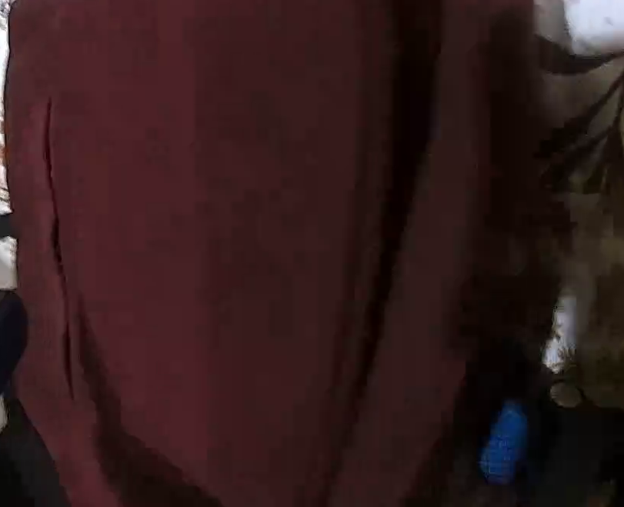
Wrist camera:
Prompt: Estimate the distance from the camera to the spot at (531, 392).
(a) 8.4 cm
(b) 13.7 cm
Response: (a) 8.4 cm

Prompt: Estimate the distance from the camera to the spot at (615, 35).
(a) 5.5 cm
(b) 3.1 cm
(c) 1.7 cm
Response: (a) 5.5 cm

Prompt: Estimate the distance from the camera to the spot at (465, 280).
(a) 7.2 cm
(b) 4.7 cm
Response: (a) 7.2 cm

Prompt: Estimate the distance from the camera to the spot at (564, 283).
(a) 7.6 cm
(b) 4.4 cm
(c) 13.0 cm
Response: (a) 7.6 cm

